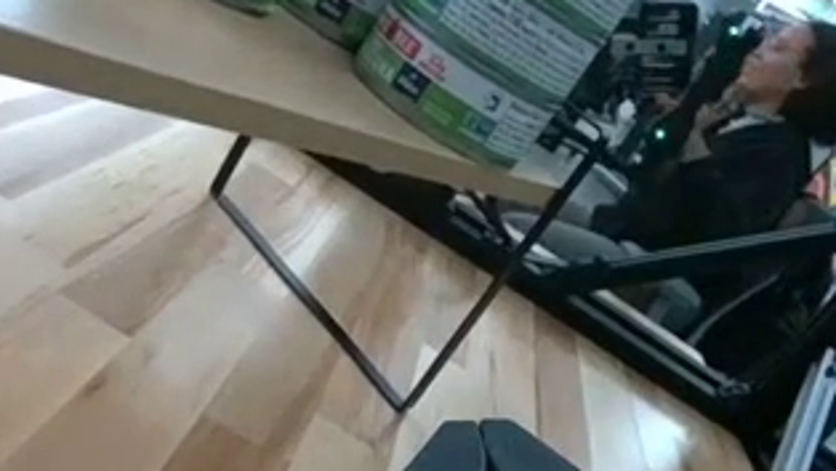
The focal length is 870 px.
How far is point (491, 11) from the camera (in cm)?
31.6
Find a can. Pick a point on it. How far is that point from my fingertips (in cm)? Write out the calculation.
Where the fingertips would meet: pixel (487, 464), depth ≈ 11.0 cm
Can: pixel (429, 83), depth ≈ 32.6 cm
Forward = object depth - fingertip depth = 32.6 - 11.0 = 21.6 cm
Right of the fingertips ≈ -0.2 cm
Down from the fingertips ≈ -10.6 cm
Distance = sqrt(forward^2 + right^2 + down^2) = sqrt(21.6^2 + (-0.2)^2 + (-10.6)^2) = 24.1 cm
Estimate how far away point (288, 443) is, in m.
0.387
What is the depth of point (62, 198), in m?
0.443
